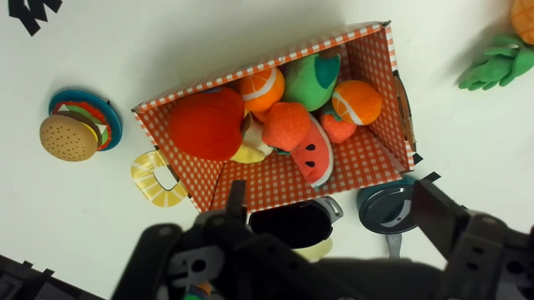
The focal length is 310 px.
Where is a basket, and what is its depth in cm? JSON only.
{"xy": [373, 155], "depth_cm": 38.7}
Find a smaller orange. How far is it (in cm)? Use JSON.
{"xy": [260, 86], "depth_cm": 32.4}
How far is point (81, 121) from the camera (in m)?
0.38
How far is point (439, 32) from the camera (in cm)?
36.6
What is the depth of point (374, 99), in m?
0.33
